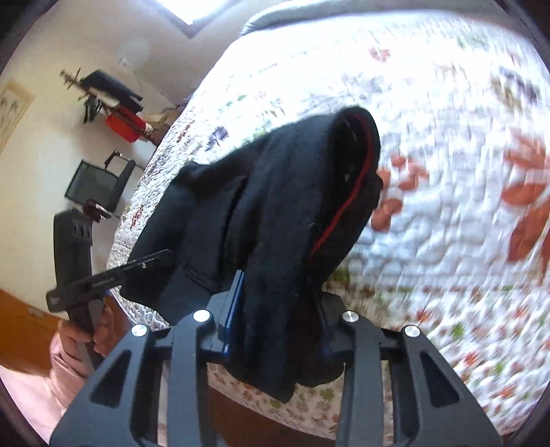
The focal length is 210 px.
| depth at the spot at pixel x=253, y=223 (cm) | 13.3 |
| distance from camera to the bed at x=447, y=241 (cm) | 12.2 |
